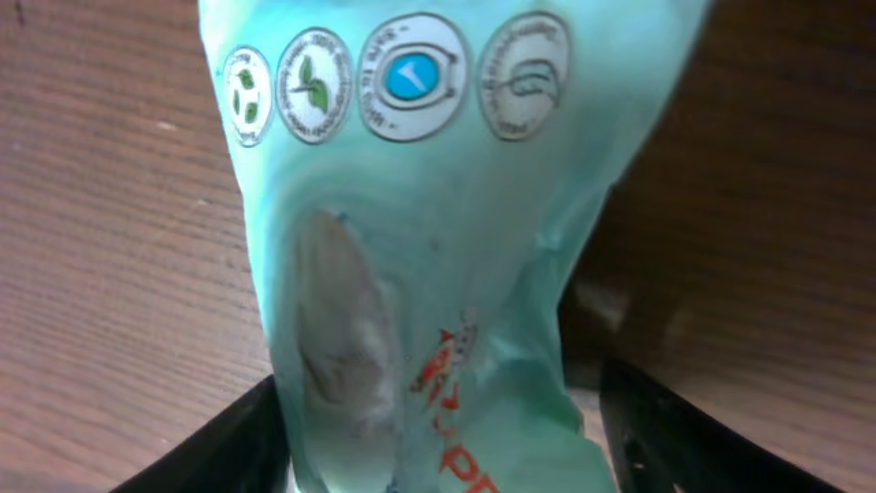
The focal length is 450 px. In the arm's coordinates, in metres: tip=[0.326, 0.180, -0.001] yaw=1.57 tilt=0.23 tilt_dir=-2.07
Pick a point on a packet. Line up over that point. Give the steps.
Packet: pixel (440, 121)
Where the gripper would land: (433, 407)
Gap right in the picture ≈ 0.005 m
Gap up in the picture ≈ 0.060 m
Picture right, in the arm's axes = (cos(yaw), sin(yaw)) = (cos(1.57), sin(1.57)) = (0.001, 1.000)
Picture up, in the arm's axes = (-sin(yaw), cos(yaw)) = (-1.000, 0.001)
Move = gap right · picture right + gap up · picture up = 0.005 · (0.001, 1.000) + 0.060 · (-1.000, 0.001) = (-0.060, 0.005) m
Goal = tip + move = (0.326, 0.180) + (-0.060, 0.005) = (0.266, 0.185) m
Length of the move = √((-0.060)² + 0.005²) = 0.060 m
Lined up before moving (within 0.02 m)? 0.060 ≥ 0.02, so no
